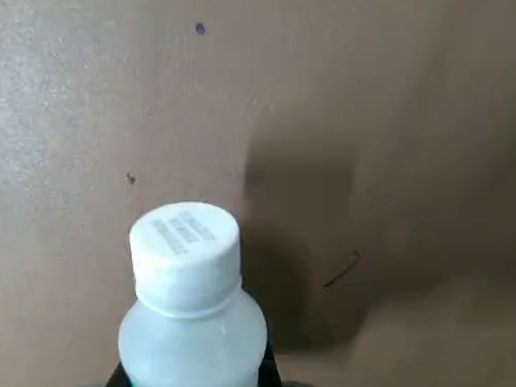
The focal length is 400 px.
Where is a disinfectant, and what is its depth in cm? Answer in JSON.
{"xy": [186, 280], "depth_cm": 9.5}
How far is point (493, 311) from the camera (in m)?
0.151
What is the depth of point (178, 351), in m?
0.102
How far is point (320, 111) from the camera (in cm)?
12.1
